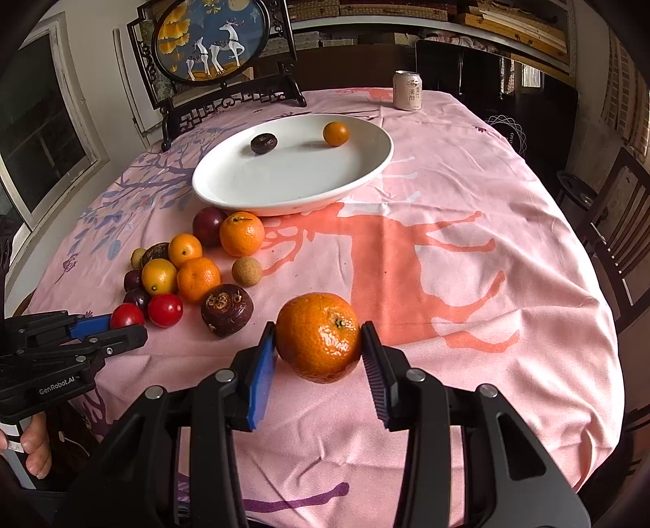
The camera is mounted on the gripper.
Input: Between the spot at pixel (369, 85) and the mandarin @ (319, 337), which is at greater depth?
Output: the spot at pixel (369, 85)
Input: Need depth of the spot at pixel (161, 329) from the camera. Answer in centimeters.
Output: 17.7 centimeters
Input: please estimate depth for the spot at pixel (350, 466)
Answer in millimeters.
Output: 99 millimeters
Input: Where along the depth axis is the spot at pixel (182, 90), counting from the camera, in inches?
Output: 45.2 inches
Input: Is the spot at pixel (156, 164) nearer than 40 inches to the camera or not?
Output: yes
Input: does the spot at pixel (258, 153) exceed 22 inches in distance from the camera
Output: no
